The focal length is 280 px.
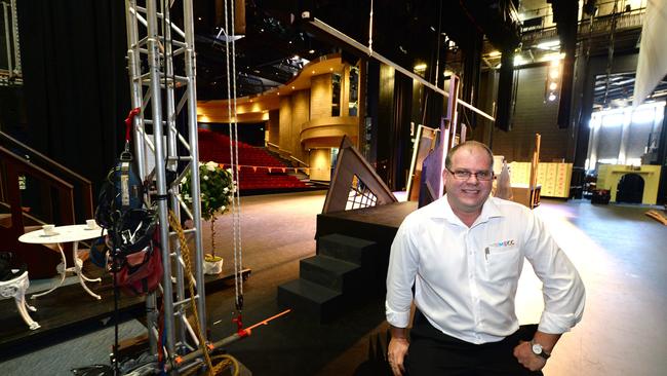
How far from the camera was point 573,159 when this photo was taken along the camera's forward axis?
11320mm

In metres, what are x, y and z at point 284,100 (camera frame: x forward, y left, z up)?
(18.16, 3.11, 5.59)

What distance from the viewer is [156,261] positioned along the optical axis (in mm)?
1452

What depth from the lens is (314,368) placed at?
188 cm

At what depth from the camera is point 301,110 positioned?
1694cm

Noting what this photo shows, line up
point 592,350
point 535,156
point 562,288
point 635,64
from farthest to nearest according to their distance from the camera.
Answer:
point 635,64 → point 535,156 → point 592,350 → point 562,288

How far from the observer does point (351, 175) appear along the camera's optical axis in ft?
13.4

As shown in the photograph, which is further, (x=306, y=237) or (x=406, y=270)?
(x=306, y=237)

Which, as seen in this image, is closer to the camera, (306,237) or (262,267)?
(262,267)

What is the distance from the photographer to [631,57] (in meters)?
10.4

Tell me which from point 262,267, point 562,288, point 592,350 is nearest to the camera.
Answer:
point 562,288

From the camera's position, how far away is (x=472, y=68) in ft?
24.2

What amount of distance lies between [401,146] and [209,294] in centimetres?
964

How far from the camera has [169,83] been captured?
1730mm

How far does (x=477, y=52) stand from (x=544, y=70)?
651cm

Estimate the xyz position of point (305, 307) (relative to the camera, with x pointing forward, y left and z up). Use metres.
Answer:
(2.51, 0.25, -1.05)

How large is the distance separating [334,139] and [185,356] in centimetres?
1385

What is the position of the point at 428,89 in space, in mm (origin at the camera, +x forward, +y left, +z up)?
(7746, -2582, 2665)

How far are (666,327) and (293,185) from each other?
12103 mm

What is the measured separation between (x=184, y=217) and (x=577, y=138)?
13.9 m

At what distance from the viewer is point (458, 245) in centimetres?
128

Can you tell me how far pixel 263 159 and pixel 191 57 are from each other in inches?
543

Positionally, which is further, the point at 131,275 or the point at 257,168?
the point at 257,168
